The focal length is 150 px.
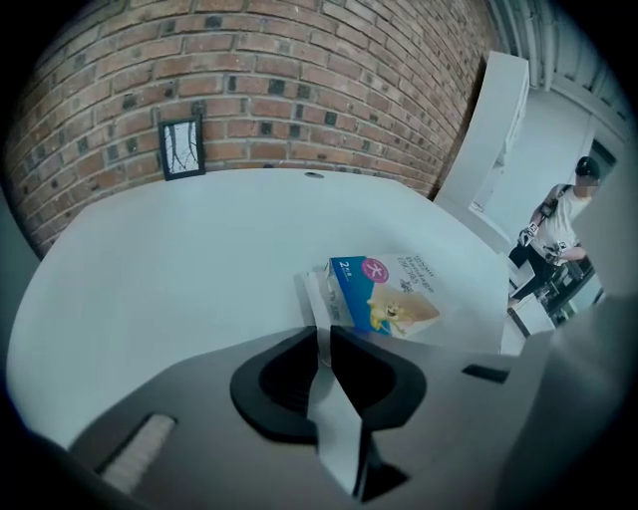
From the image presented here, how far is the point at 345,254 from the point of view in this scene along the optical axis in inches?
7.55

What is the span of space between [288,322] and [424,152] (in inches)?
41.07

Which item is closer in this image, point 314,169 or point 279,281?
point 279,281

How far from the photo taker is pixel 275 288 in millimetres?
138

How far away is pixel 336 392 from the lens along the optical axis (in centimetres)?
8.4

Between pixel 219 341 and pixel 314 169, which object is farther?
pixel 314 169

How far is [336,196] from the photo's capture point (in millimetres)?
329

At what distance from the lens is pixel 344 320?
4.98 inches

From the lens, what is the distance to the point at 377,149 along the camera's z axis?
545 mm

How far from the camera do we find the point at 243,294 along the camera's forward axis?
0.126 metres

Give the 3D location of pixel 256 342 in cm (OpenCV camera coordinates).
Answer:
(-5.0, 6.9, 10.2)

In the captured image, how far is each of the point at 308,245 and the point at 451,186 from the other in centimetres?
121.5

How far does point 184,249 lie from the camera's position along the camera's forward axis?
0.478 ft

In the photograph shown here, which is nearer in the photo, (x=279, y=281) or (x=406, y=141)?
(x=279, y=281)

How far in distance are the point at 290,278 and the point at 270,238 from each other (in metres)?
0.067

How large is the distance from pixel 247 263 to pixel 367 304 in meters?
0.128

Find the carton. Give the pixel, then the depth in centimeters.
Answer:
(385,299), 13.8 centimeters

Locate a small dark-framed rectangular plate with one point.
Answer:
(182,147)

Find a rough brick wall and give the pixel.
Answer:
(299, 80)

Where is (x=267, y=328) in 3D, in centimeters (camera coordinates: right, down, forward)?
(-4.3, 6.0, 11.0)
